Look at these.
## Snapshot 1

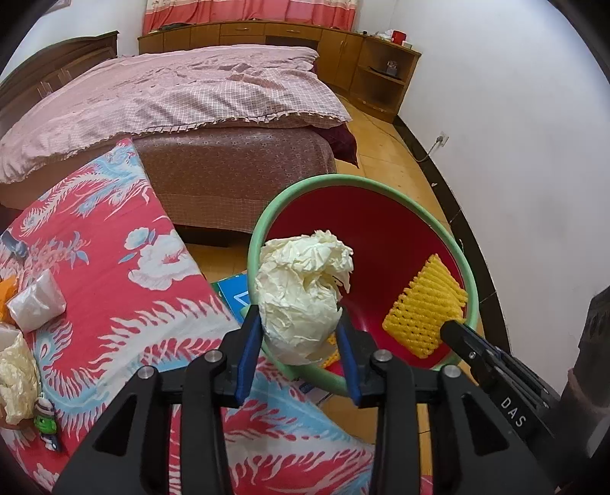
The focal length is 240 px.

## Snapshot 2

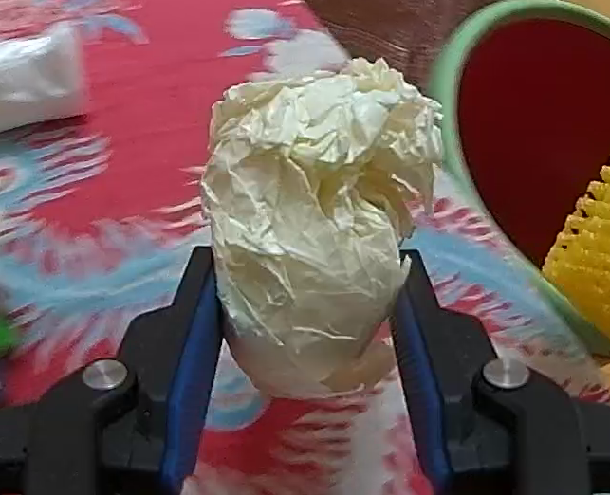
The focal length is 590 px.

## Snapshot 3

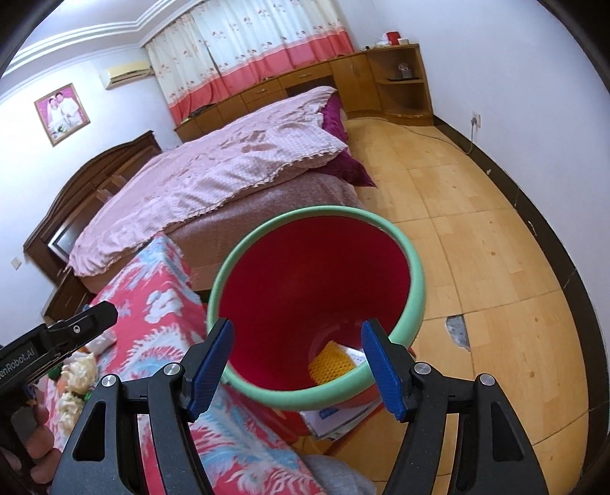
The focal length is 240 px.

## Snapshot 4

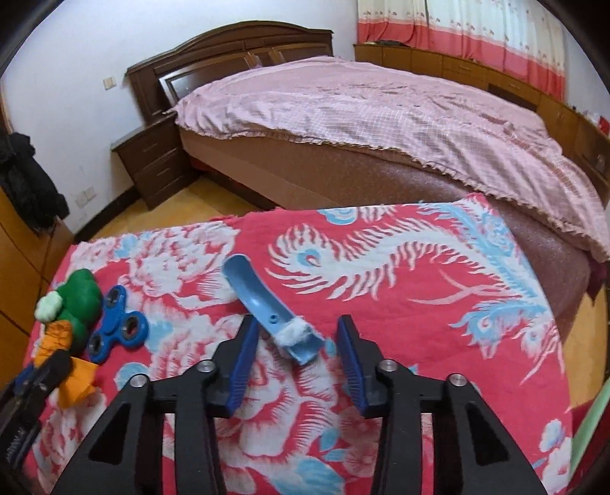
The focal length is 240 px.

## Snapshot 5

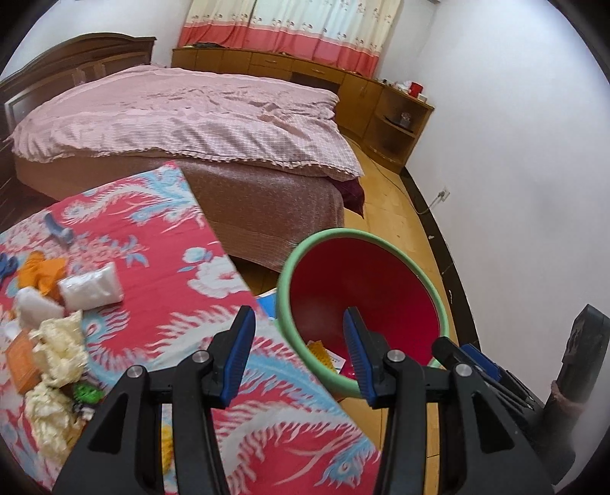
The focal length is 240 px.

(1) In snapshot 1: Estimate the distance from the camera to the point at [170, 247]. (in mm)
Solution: approximately 167 mm
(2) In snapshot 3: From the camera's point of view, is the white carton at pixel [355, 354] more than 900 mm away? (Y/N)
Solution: N
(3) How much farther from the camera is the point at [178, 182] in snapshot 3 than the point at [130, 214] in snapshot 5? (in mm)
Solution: 779 mm
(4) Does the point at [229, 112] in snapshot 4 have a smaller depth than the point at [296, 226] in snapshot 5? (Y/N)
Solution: N
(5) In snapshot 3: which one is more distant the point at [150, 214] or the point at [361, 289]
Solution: the point at [150, 214]
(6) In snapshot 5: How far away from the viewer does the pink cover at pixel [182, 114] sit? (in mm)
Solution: approximately 631 mm
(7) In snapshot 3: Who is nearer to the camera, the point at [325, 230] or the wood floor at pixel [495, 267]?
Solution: the point at [325, 230]
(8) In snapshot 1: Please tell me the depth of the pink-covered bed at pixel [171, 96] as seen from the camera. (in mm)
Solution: approximately 459 mm
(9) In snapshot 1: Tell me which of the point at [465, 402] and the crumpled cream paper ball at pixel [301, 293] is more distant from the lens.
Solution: the crumpled cream paper ball at pixel [301, 293]
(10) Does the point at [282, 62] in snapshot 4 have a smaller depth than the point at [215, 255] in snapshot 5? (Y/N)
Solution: N
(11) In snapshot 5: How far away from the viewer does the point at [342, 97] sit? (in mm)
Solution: approximately 2247 mm
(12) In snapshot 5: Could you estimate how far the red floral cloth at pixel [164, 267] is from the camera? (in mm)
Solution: approximately 216 mm
